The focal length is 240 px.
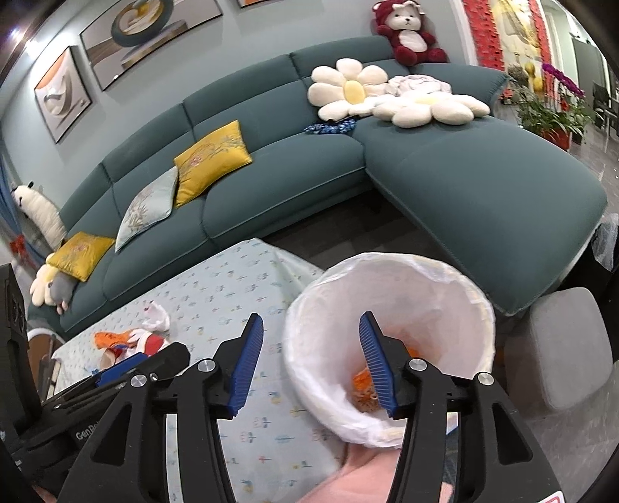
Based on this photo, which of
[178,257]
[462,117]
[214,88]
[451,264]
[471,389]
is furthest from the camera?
[214,88]

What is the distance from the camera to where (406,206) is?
2.093ft

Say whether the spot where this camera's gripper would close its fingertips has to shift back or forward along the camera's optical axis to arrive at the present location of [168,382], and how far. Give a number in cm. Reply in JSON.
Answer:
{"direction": "back", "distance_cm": 5.7}

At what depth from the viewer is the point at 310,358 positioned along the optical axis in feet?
0.927

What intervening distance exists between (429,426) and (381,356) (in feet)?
0.132

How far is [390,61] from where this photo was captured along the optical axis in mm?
1091

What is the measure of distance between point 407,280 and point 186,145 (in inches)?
54.51

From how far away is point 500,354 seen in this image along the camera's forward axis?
1.605ft

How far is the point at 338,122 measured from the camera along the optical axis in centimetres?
102.1

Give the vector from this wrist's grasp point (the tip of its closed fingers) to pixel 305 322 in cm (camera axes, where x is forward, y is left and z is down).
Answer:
(17.5, 0.8, 4.3)

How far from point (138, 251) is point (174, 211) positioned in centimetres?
24.8

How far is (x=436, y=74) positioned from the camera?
96.3 centimetres

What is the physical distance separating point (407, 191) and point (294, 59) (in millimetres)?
1163

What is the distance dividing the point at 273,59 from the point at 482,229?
1425 mm

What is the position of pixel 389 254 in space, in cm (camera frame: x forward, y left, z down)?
(32.9, -11.1, -0.8)

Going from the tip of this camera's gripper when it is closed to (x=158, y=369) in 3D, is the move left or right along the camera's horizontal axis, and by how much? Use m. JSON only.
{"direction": "left", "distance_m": 0.085}

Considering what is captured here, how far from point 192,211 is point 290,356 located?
2.886 ft

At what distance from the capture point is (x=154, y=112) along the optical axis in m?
1.082

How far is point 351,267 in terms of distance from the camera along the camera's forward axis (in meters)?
0.335

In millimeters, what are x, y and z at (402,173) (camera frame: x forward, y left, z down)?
(632, -267, -254)

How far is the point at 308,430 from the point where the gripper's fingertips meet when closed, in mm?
184

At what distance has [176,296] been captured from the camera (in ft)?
1.564

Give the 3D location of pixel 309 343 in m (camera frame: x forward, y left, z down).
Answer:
(0.299, 0.002, 0.107)

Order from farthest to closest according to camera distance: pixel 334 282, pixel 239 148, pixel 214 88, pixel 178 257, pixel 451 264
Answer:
1. pixel 214 88
2. pixel 239 148
3. pixel 178 257
4. pixel 451 264
5. pixel 334 282

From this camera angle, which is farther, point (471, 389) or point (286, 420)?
point (286, 420)

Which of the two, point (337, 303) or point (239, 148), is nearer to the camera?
point (337, 303)

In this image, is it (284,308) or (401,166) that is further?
(401,166)
